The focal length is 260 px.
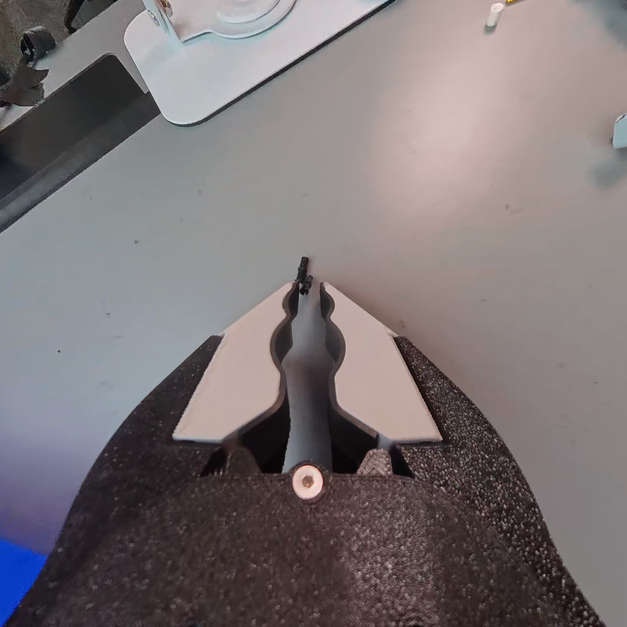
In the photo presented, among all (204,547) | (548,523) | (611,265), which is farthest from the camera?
(611,265)

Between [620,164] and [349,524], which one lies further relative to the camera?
[620,164]

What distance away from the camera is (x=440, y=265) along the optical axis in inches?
5.94

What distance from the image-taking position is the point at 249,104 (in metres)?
0.207

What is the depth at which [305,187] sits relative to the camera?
0.180 metres

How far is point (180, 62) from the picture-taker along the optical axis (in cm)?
22.8

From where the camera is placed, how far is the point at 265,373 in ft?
0.266

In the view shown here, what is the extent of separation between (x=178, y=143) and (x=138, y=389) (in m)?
0.189

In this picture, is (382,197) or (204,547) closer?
(204,547)

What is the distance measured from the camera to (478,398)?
0.131 m

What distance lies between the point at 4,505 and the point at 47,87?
1.193 feet

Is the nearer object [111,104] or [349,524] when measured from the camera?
[349,524]

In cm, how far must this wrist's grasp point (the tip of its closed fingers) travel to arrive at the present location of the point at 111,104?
26.5

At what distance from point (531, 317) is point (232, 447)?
15.4 centimetres

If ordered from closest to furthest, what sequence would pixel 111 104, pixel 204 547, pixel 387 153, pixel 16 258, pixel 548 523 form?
pixel 204 547 < pixel 548 523 < pixel 387 153 < pixel 16 258 < pixel 111 104

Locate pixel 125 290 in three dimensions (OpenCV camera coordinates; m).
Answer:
(-0.133, -0.016, 0.185)

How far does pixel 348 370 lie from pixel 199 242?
15.2 centimetres

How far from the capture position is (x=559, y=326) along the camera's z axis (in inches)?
5.22

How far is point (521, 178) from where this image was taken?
15.5 centimetres

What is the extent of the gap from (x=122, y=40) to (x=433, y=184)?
1.099 feet

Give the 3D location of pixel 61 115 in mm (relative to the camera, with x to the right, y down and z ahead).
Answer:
(-236, -186, 246)

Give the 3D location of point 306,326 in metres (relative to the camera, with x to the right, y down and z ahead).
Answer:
(-0.004, 0.008, 0.156)

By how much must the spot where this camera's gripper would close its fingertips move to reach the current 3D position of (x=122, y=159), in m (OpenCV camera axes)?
(-0.157, -0.113, 0.065)

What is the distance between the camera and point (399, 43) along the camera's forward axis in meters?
0.195

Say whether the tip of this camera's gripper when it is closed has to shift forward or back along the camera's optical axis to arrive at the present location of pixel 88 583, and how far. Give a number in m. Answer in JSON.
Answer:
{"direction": "back", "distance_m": 0.113}

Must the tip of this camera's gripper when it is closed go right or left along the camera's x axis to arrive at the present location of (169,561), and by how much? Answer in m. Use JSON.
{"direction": "left", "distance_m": 0.023}

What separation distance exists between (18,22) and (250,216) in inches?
117.75
